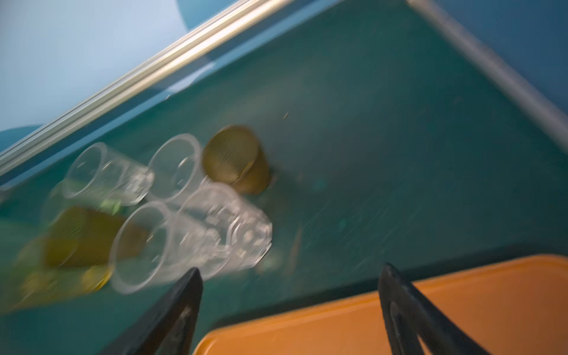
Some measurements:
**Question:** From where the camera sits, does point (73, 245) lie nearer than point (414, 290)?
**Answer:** No.

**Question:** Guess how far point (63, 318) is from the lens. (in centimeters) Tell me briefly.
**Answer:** The depth at point (63, 318) is 33.2 cm.

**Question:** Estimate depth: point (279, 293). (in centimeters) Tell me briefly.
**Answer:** Point (279, 293) has a depth from the camera of 23.3 cm.

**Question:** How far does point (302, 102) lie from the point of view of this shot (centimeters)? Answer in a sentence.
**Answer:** The estimated depth of point (302, 102) from the camera is 33.1 cm.

